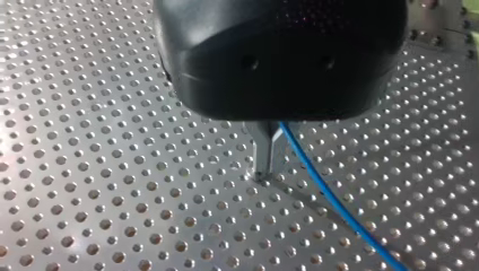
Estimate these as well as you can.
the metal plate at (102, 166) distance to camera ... 289mm
